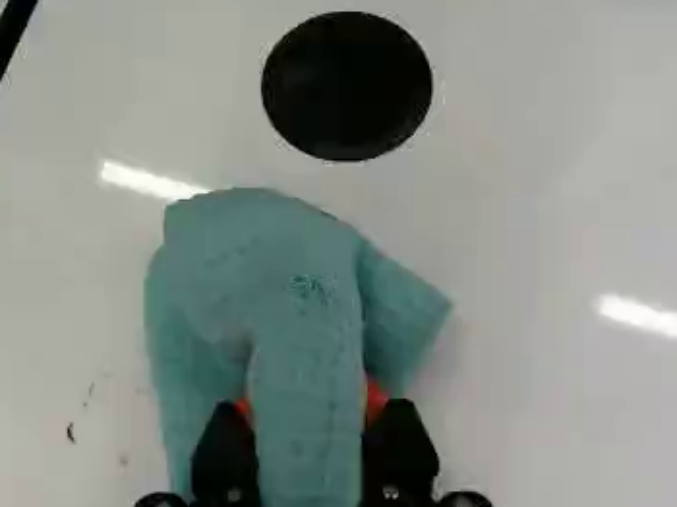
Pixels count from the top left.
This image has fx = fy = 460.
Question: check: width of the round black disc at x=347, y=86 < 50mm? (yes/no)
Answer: no

